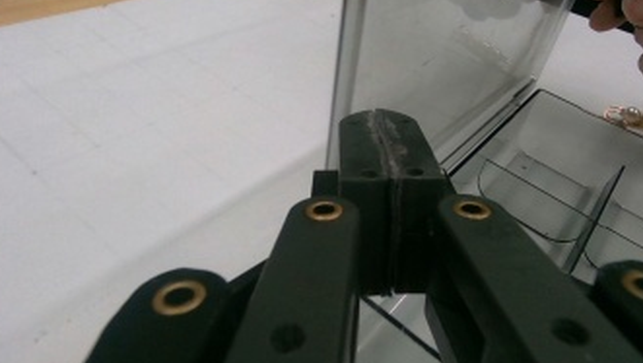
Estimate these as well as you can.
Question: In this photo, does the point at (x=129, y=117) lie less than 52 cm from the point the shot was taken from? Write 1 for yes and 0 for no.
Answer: 1

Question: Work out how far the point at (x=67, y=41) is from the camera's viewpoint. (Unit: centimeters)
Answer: About 30.1 cm.

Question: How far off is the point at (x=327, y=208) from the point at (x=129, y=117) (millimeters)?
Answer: Around 207 mm, point to point.

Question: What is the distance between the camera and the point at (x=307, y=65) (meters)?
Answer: I'd estimate 0.314 m.

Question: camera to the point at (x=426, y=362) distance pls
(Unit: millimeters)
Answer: It's roughly 163 mm from the lens.

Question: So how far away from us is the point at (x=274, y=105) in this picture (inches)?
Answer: 10.7 in, roughly.

